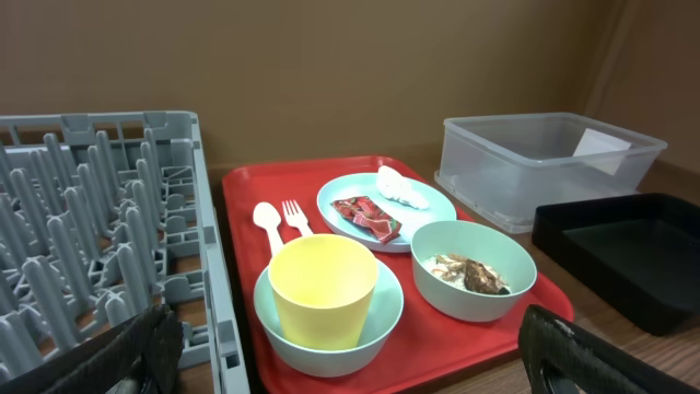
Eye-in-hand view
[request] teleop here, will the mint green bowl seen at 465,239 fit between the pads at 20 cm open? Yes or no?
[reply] yes
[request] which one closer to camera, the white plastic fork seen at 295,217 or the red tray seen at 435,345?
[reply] the red tray
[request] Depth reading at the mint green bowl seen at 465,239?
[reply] 39.8 cm
